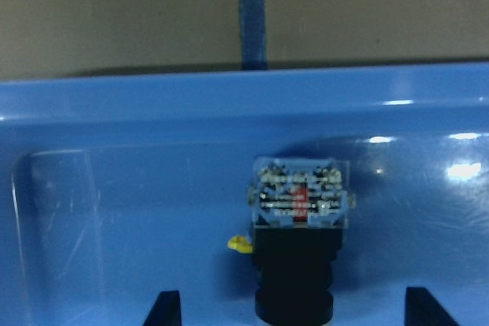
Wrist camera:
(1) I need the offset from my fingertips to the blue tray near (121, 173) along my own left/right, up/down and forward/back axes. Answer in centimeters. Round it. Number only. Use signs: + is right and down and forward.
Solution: -7, -5, +0
